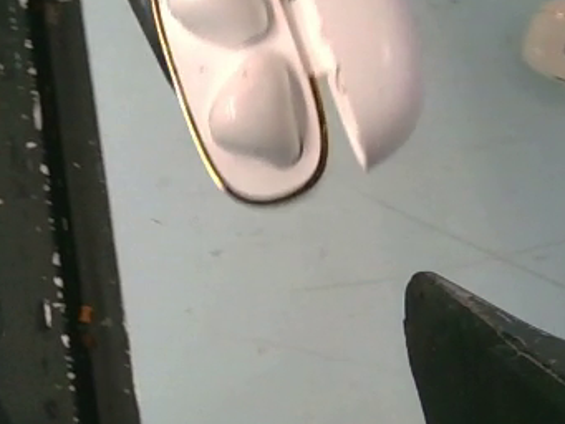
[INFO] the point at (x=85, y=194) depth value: 41.1 cm
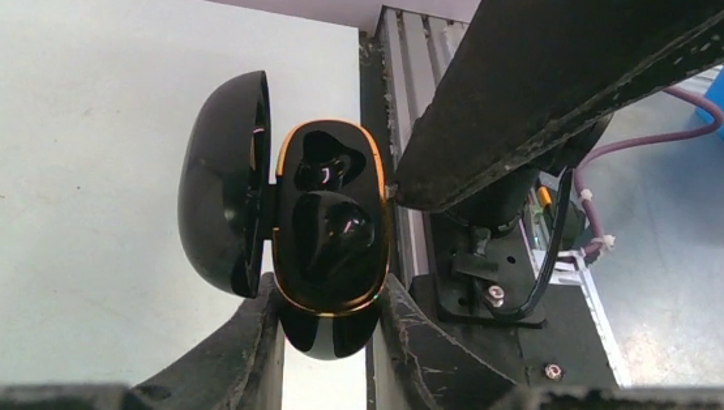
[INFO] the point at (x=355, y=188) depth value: 11.7 cm
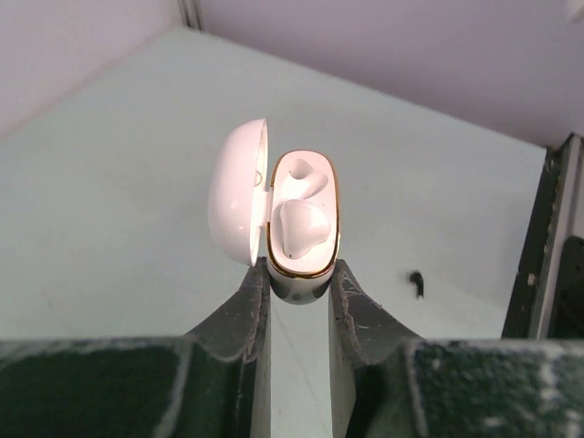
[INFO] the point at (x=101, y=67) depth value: 69.0 cm
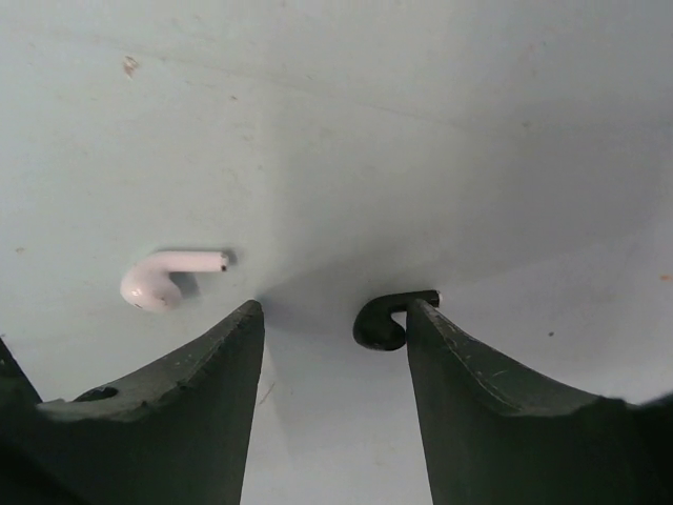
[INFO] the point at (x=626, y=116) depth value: 13.1 cm
